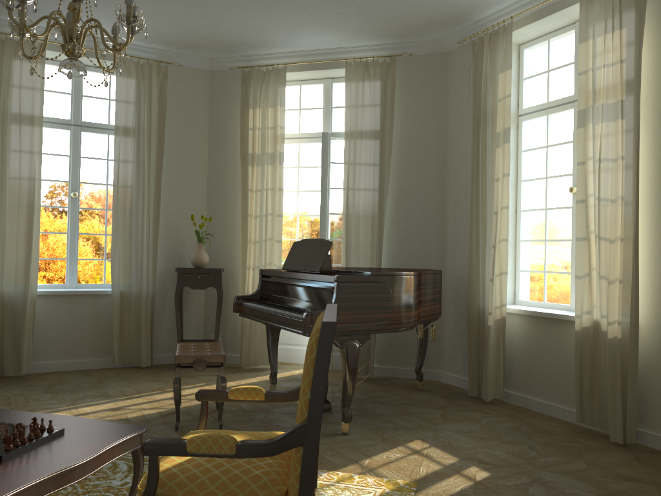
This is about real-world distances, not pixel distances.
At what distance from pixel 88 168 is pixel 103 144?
331 millimetres

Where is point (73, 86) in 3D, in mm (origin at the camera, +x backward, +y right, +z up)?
(-6451, -2899, 1815)

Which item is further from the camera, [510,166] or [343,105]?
[343,105]

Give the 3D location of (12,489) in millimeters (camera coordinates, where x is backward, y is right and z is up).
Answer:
(-1903, -1057, -804)

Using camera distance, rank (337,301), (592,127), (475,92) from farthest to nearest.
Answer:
(475,92), (592,127), (337,301)

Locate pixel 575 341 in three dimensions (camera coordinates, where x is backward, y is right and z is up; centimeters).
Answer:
(-437, 187, -72)

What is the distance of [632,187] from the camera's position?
4.07 metres

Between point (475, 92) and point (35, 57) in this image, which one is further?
point (475, 92)

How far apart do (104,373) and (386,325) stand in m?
3.39

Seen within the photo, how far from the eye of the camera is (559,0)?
483cm

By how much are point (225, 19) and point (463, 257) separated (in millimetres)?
3346

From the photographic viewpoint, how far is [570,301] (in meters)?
5.03

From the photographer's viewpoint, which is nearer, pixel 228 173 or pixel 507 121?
pixel 507 121

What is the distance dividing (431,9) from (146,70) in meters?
3.17

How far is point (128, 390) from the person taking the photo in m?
5.33

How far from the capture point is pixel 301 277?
4.59m

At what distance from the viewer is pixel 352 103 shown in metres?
6.17

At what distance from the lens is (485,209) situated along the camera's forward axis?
210 inches

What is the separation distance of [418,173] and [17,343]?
14.6 feet

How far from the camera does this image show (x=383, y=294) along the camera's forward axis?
4249 millimetres

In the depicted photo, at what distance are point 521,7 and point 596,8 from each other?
92cm

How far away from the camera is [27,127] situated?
5808 millimetres

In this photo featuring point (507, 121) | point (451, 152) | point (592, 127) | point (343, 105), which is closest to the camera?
point (592, 127)
